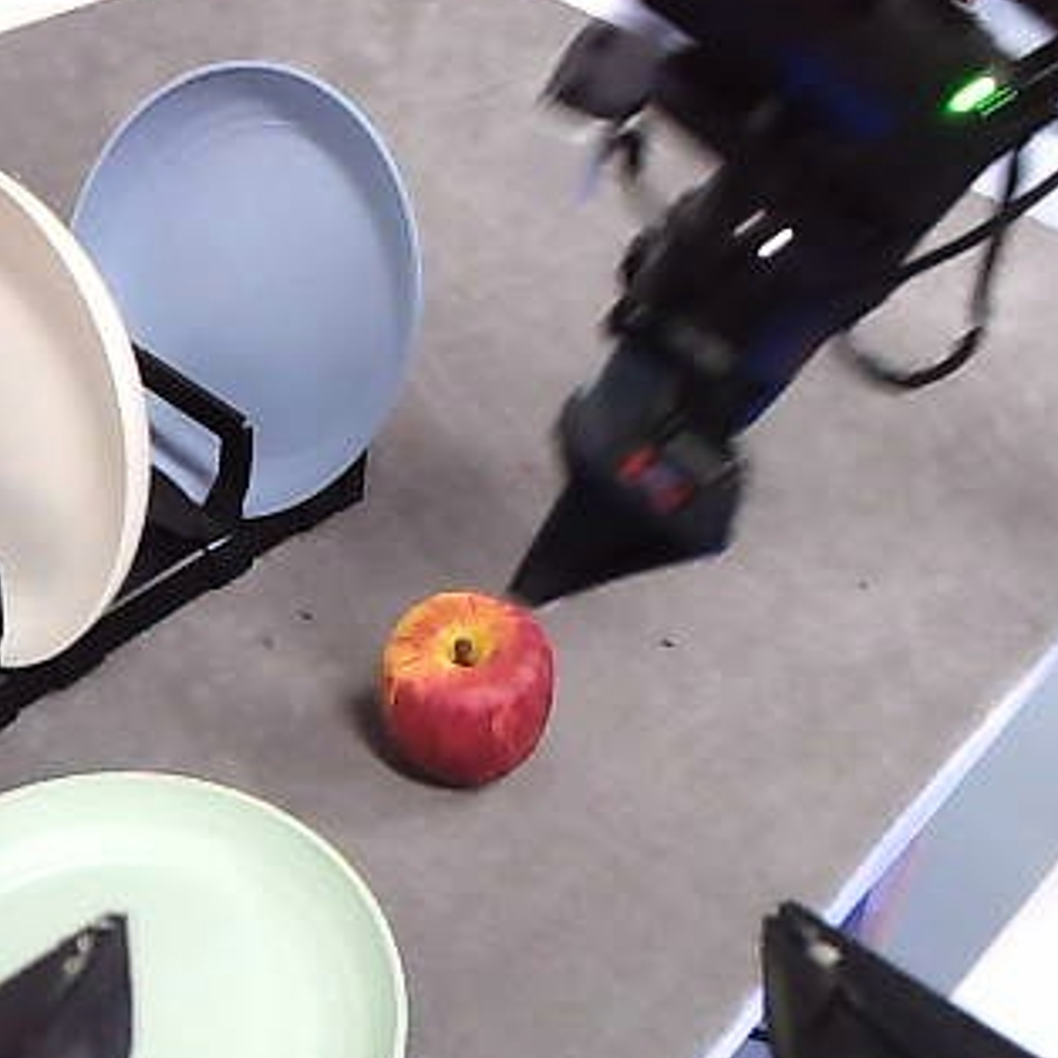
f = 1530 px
1. Mirror this picture across its horizontal midline: is the blue plate located at (247, 227) now left or right of centre?
(A) right
(B) left
(B)
2. To slide the blue plate located at (247, 227) to the nearest side edge of the photo, which way should it move, left or right?
(A) right
(B) left
(B)
